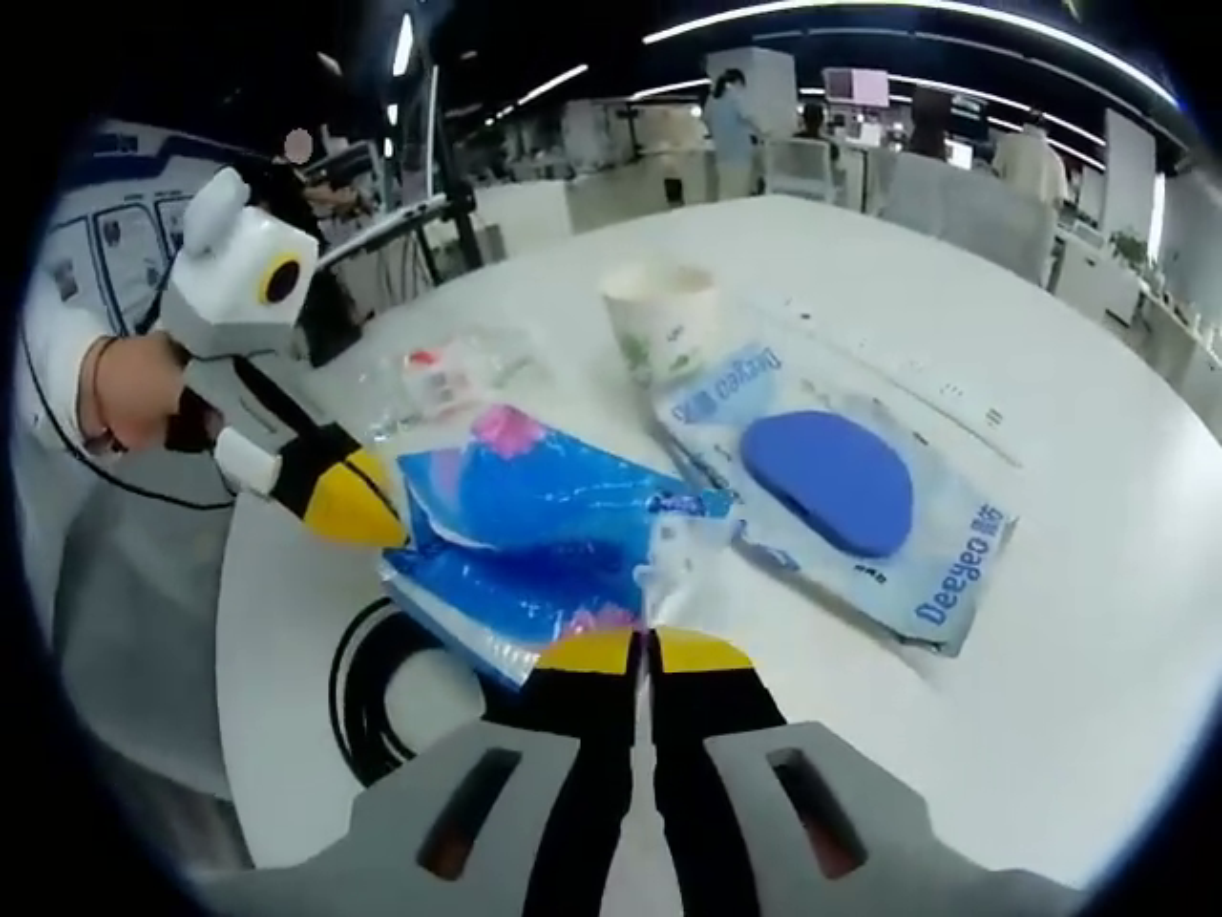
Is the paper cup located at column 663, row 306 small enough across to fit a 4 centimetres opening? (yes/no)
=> no
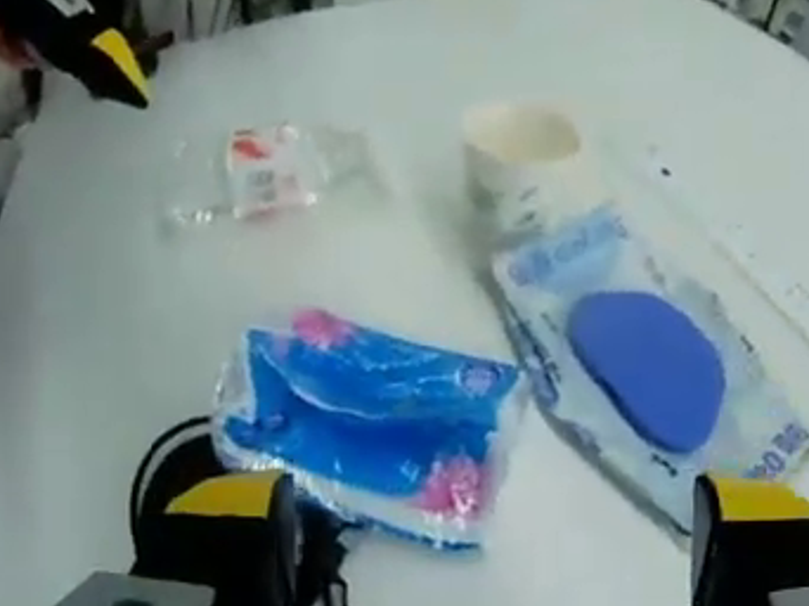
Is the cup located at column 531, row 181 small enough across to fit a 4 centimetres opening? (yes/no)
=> no
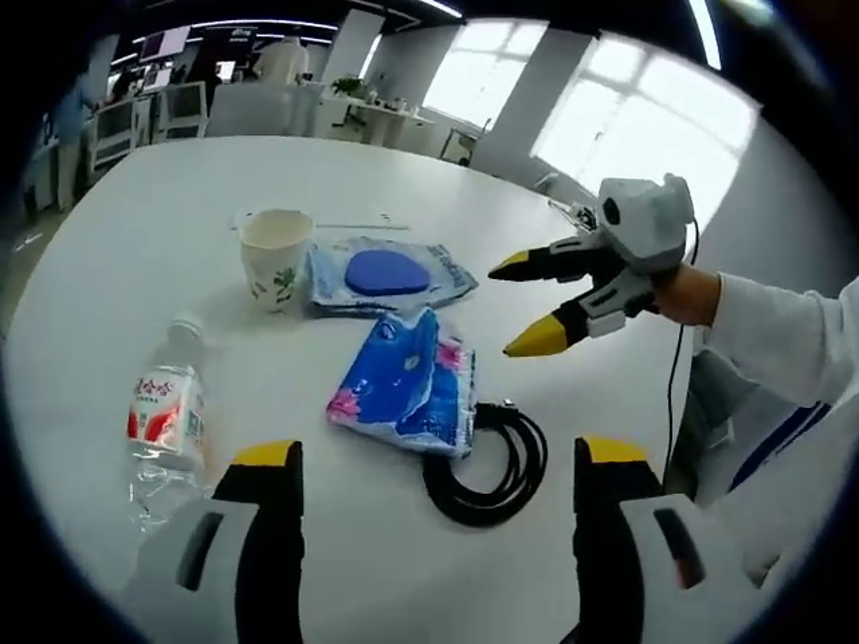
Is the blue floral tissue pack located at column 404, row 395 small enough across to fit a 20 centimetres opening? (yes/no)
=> yes
